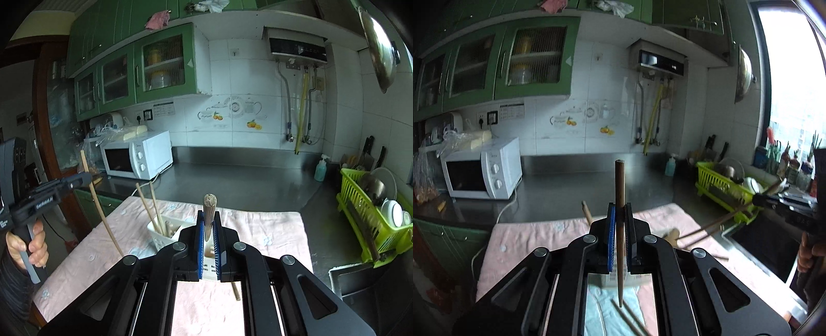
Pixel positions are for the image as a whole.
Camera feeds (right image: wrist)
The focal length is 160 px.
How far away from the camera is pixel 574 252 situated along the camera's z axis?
0.068 m

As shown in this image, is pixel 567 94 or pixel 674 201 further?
pixel 674 201

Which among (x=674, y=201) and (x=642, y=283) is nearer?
(x=642, y=283)

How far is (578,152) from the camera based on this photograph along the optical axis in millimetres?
1026

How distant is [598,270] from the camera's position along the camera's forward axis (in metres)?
0.067

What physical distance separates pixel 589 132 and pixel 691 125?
74.0 cm

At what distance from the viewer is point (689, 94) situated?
38.86 inches

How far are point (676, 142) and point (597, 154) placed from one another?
592 mm

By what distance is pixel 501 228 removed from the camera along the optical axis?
0.424 meters

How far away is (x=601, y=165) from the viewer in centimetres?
109.6

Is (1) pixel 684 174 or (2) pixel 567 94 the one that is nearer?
(2) pixel 567 94

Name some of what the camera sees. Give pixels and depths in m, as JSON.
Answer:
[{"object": "brown chopstick", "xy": [620, 207], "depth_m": 0.115}, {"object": "pink towel", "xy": [529, 240], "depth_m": 0.412}]

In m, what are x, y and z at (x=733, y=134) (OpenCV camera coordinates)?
(0.767, -0.223, 0.878)

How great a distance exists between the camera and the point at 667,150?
4.071 ft

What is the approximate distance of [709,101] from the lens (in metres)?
1.022

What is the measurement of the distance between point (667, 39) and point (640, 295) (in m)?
1.109

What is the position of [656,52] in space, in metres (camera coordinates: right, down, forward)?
(0.211, -0.698, 0.765)

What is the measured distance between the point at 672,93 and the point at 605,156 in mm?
699
